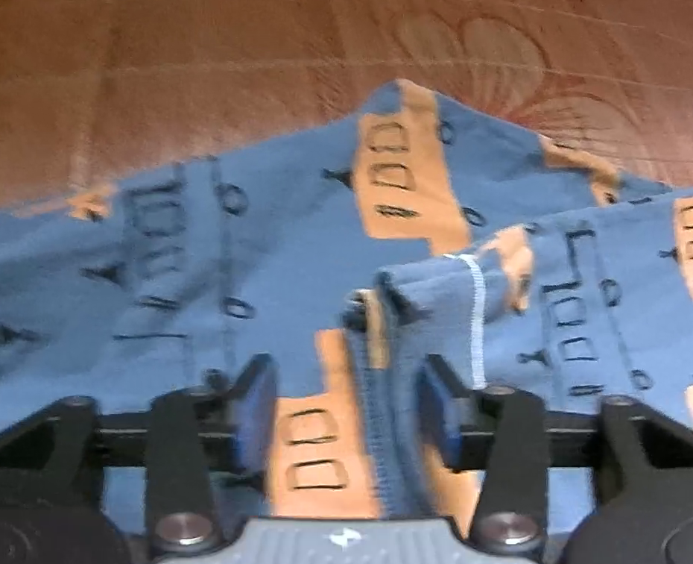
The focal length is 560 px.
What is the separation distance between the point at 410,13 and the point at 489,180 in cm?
12.1

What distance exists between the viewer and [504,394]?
0.333ft

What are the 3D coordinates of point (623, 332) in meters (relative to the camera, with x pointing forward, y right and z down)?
(0.207, 0.113, 0.023)

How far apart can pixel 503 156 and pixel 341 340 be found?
111 millimetres

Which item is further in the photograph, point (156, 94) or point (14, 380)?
point (156, 94)

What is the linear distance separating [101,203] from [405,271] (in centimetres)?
10.4

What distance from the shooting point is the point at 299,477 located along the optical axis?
0.167 meters

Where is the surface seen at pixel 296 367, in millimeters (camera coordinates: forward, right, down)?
(179, -16, 28)

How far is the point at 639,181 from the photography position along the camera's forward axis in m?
0.244

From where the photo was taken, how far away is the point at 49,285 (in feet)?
0.521

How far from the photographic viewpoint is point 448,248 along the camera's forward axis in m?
0.209

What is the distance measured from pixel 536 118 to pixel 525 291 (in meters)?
0.108

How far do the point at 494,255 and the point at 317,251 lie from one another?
0.065 metres

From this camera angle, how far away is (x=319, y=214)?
8.04 inches

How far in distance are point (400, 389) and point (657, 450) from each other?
4.10 inches

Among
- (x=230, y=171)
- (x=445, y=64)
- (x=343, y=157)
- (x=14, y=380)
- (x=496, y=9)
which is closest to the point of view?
(x=14, y=380)

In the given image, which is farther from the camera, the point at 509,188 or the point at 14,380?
the point at 509,188

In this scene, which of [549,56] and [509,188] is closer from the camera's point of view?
[509,188]

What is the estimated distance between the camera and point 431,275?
18.6 centimetres

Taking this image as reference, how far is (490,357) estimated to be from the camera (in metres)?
0.191

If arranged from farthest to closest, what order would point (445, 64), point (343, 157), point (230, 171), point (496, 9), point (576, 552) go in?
point (496, 9)
point (445, 64)
point (343, 157)
point (230, 171)
point (576, 552)

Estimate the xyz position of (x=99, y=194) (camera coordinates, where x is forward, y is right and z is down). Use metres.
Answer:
(0.175, -0.084, -0.028)

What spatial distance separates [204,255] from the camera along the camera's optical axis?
0.593 feet
